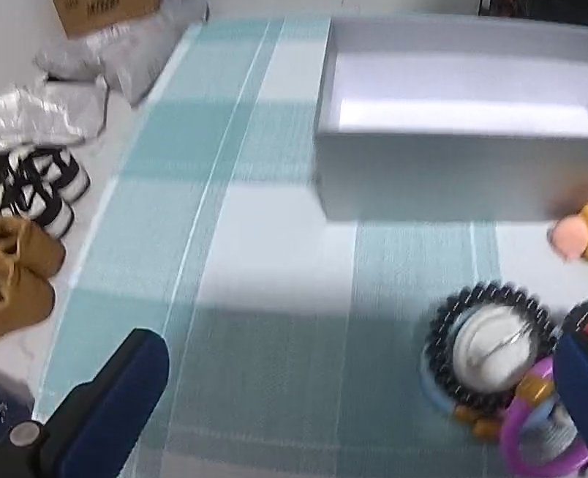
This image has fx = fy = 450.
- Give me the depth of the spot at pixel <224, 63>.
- 31.9 centimeters.
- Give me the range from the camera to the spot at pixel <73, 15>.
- 93.6 centimeters.
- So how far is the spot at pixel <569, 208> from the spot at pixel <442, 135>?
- 8.7 centimeters.
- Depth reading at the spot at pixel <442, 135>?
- 16.8 centimeters.
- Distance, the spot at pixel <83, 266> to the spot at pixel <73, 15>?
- 100.7 centimeters.
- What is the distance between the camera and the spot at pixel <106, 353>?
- 20.3 centimeters.
